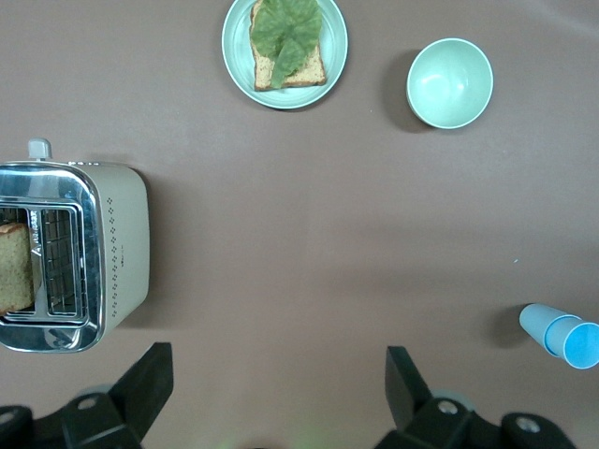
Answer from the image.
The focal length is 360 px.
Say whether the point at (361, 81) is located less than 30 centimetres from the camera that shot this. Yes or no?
No.
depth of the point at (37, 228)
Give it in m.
0.452 metres.
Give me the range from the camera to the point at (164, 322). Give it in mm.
658 millimetres.
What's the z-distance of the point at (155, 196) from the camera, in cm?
62.3 centimetres.
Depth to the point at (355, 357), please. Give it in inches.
26.8 inches.
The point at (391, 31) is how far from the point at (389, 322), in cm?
50.5 centimetres.
